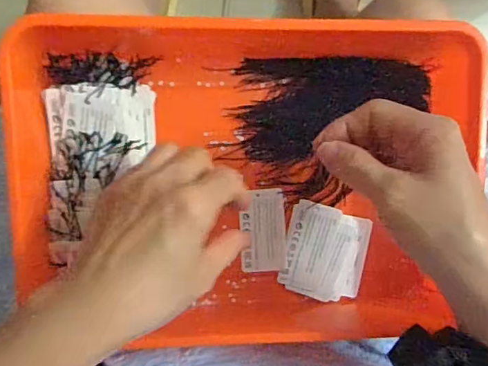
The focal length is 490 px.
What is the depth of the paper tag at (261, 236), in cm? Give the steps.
Edges: (262, 189), (265, 273)
Actual span ~ 6.7 cm
Span in pixels = sqrt((265 - 262)**2 + (273 - 189)**2) = 84 px
Distance from the camera = focal length * actual span / span in pixels = 490 * 6.7 / 84 = 39.1 cm
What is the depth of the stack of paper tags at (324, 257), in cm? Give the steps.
Edges: (334, 208), (313, 299)
Actual span ~ 7.5 cm
Span in pixels = sqrt((334 - 313)**2 + (299 - 208)**2) = 93 px
Distance from the camera = focal length * actual span / span in pixels = 490 * 7.5 / 93 = 39.5 cm
